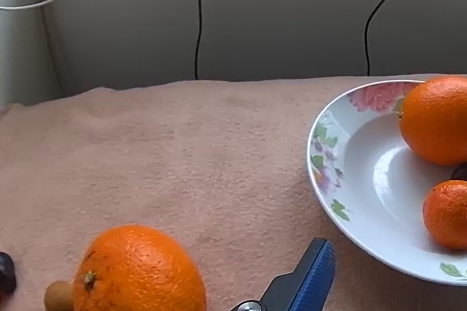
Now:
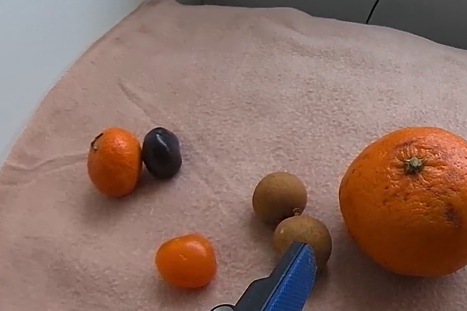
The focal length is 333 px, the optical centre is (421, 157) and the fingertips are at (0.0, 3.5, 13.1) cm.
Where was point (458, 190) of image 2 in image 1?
[115, 305]
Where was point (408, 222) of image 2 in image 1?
out of view
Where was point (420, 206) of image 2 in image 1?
out of view
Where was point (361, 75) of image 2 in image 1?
[134, 153]
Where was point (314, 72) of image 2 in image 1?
[98, 161]
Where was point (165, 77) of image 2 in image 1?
[2, 194]
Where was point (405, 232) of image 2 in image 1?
out of view
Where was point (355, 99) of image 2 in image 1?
[125, 183]
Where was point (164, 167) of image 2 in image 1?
[3, 284]
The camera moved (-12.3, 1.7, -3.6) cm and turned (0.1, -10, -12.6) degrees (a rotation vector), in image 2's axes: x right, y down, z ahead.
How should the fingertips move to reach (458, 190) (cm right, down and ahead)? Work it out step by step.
Same point in image 1: (115, 305)
Lens distortion: too large to triangulate
Depth by eye ≈ 12.9 cm
Right of the camera = (x - centre x) · depth / focal length = (458 - 421) · 12.9 / 333 = 1.4 cm
Down from the camera = (y - centre y) · depth / focal length = (190 - 157) · 12.9 / 333 = 1.3 cm
From the fingertips = (right, down, depth) - fingertips = (1.4, 1.3, 12.9) - (0.0, 3.5, 13.1) = (1.4, -2.2, -0.2) cm
Between the fingers? no
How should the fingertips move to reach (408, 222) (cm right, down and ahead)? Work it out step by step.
Same point in image 1: out of view, so can't triangulate
Depth by eye ≈ 12.3 cm
Right of the camera = (x - centre x) · depth / focal length = (408 - 421) · 12.3 / 333 = -0.5 cm
Down from the camera = (y - centre y) · depth / focal length = (222 - 157) · 12.3 / 333 = 2.4 cm
From the fingertips = (right, down, depth) - fingertips = (-0.5, 2.4, 12.3) - (0.0, 3.5, 13.1) = (-0.5, -1.1, -0.8) cm
Between the fingers? maybe
